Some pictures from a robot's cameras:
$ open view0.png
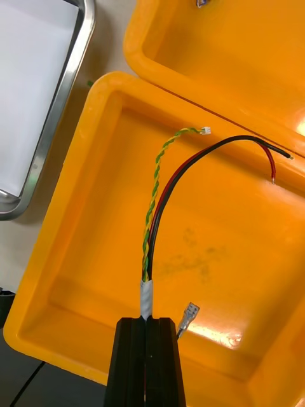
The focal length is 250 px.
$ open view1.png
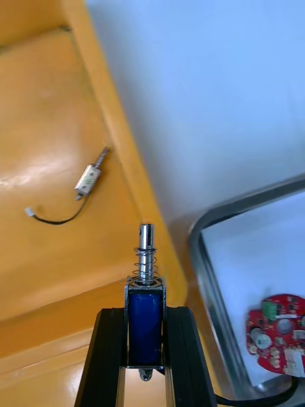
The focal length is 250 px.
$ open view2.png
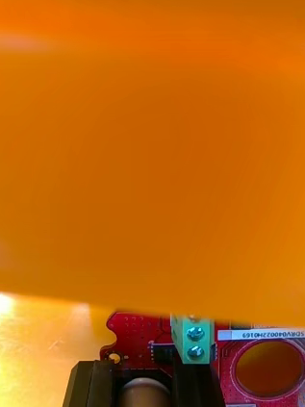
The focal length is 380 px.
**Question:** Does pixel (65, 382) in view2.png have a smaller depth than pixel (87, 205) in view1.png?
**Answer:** Yes.

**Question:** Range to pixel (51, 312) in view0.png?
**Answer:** Around 319 mm.

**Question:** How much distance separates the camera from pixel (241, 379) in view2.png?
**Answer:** Around 110 mm.

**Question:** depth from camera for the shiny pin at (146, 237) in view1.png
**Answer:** Around 99 mm.

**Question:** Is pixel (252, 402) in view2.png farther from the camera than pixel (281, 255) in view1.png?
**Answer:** No.

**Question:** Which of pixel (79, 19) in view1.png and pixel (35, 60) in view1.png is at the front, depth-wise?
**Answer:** Pixel (79, 19) in view1.png.

